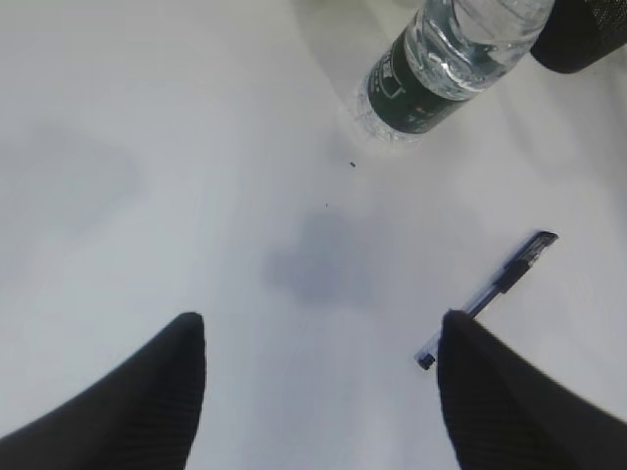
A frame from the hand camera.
deeper of the spot at (550, 372) and the spot at (143, 140): The spot at (550, 372)
camera range to the spot at (247, 377): 0.296 m
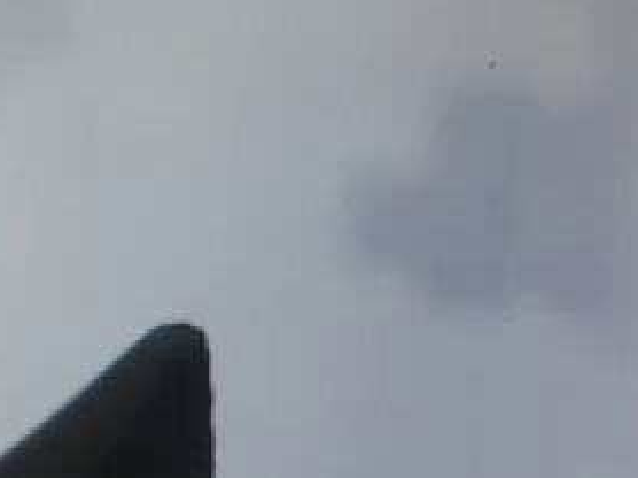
deeper of the spot at (148, 228) and the spot at (129, 394): The spot at (148, 228)
camera range to the spot at (267, 219): 0.311 m
